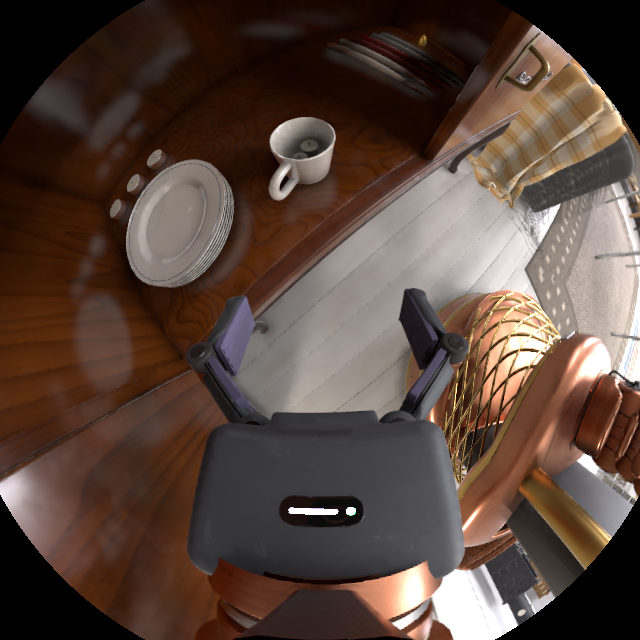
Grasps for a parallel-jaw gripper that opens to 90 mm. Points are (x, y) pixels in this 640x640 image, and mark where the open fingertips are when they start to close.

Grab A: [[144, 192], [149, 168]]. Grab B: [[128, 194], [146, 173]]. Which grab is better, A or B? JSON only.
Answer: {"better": "B", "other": "slips"}

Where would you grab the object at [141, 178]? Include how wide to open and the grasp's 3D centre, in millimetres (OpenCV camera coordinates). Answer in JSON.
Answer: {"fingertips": [[129, 199], [145, 172]], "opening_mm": 59, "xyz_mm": [-337, -248, 251]}

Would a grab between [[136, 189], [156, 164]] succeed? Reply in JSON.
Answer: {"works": false, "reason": "finger_hits_object"}

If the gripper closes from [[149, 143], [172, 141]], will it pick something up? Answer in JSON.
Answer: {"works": false, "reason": "misses"}

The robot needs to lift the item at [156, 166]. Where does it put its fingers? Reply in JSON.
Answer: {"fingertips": [[148, 173], [168, 148]]}

